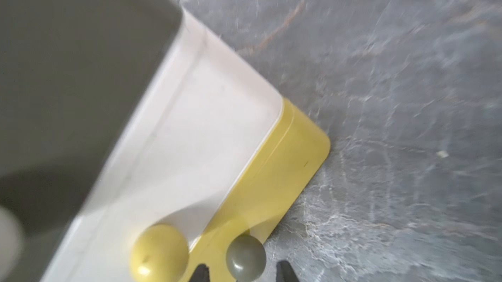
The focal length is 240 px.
(1) After an up-down flip of the picture, where would the yellow knob seen at <159, 257> sit relative to the grey knob seen at <246, 259>: right or left?
A) right
B) left
Solution: B
(2) A cursor meant for the yellow knob seen at <159, 257> was placed on the grey knob seen at <246, 259> by mistake. Which direction, as seen in this photo, corrects it: left or right?
A) left
B) right
Solution: A
